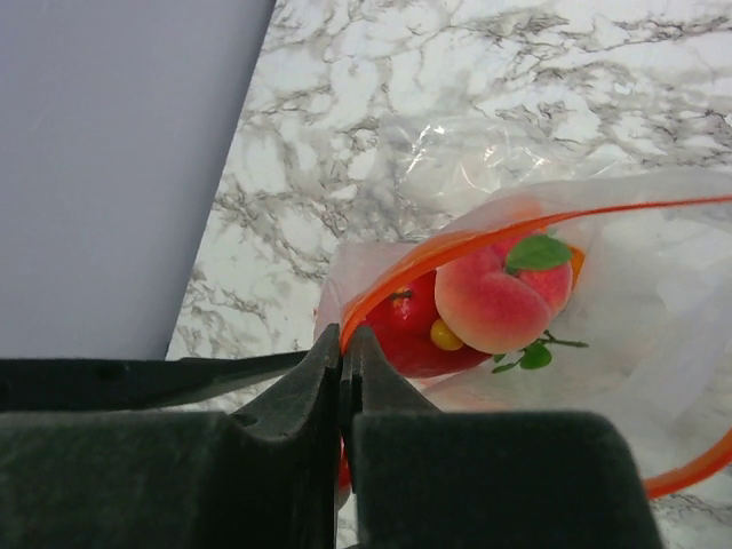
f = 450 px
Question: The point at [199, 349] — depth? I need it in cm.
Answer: roughly 67.5 cm

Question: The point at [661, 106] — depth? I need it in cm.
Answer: roughly 37.2 cm

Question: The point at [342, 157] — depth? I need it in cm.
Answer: roughly 55.8 cm

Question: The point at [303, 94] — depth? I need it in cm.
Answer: roughly 60.7 cm

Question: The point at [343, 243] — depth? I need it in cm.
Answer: roughly 54.0 cm

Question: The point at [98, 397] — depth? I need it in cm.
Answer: roughly 15.1 cm

